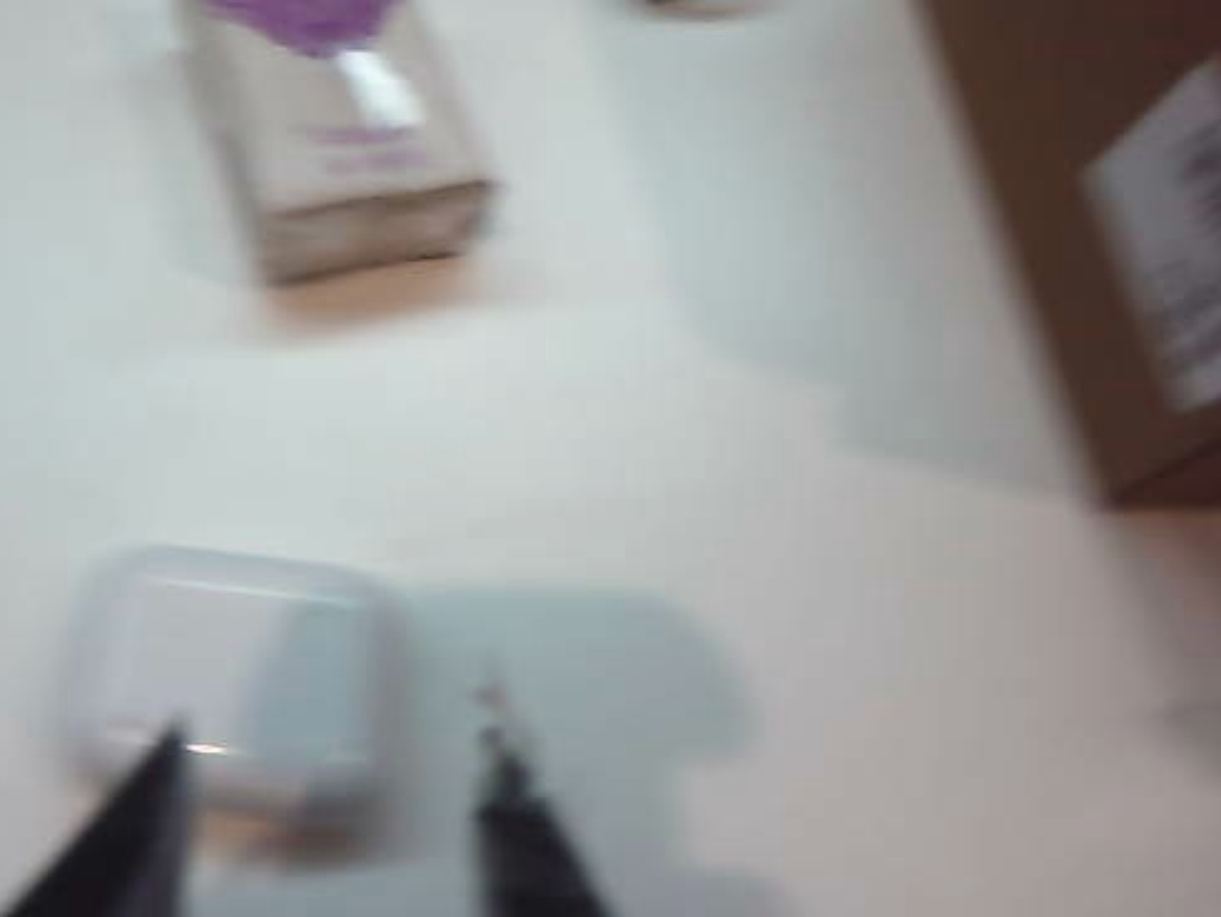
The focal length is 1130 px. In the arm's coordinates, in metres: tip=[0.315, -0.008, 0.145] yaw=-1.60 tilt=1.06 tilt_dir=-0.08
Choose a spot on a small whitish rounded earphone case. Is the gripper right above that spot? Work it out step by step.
Small whitish rounded earphone case: at (232, 674)
Going straight down, the gripper lands at: (318, 902)
Gap right in the picture ≈ -0.018 m
Gap up in the picture ≈ 0.032 m
Picture right, in the arm's axes = (cos(yaw), sin(yaw)) = (cos(-1.60), sin(-1.60)) = (-0.029, -1.000)
Picture up, in the arm's axes = (-sin(yaw), cos(yaw)) = (1.000, -0.029)
Move = gap right × picture right + gap up × picture up = -0.018 × (-0.029, -1.000) + 0.032 × (1.000, -0.029) = (0.033, 0.017) m
Target = tip + move = (0.315, -0.008) + (0.033, 0.017) = (0.348, 0.009) m
Distance to move = √(0.033² + 0.017²) = 0.037 m
Lined up (within 0.02 m)? 0.037 ≥ 0.02, so no
